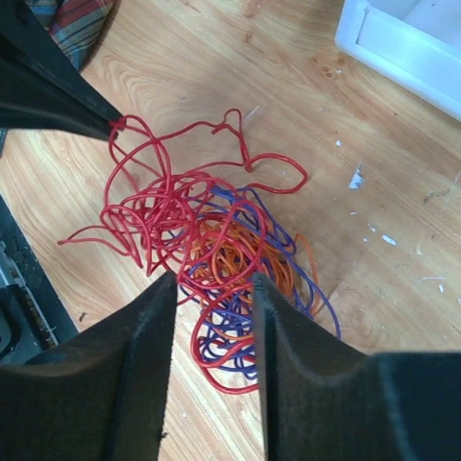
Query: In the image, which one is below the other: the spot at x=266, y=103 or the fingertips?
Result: the fingertips
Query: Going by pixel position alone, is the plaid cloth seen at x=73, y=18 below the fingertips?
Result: no
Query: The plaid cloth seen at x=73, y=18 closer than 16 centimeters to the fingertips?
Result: no
